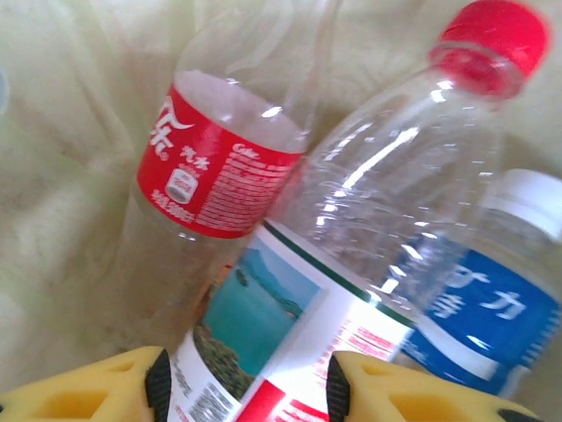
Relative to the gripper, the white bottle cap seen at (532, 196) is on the right.
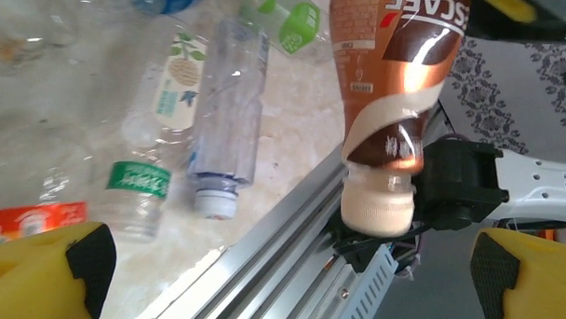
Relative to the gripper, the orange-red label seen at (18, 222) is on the left.
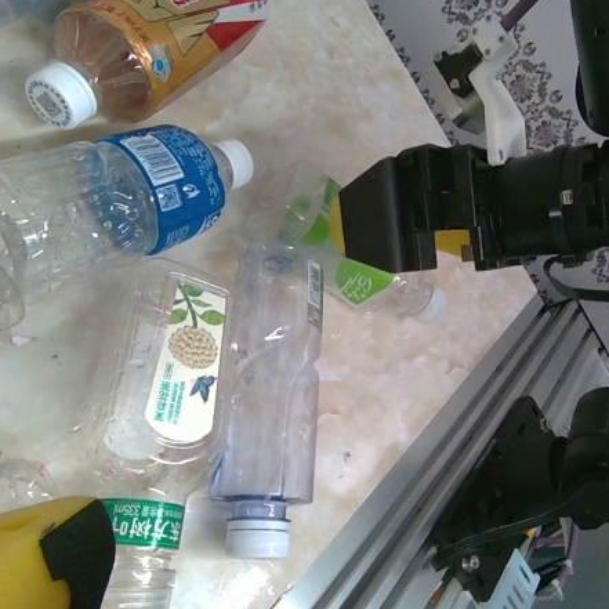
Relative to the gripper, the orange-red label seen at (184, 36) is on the left.
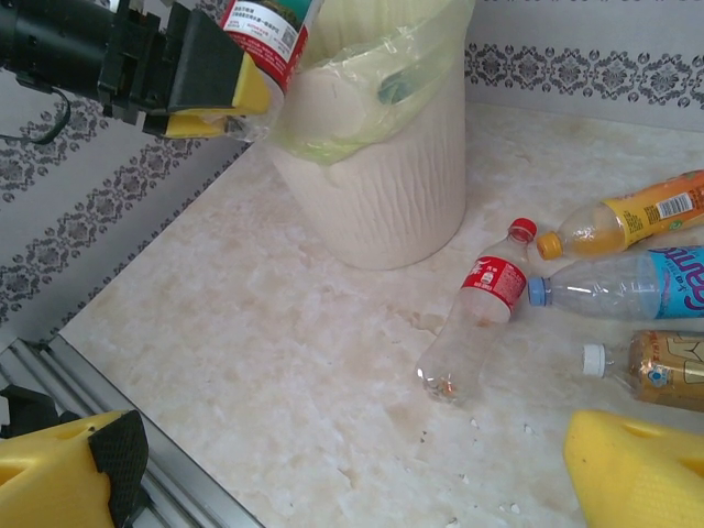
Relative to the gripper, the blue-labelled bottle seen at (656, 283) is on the right.
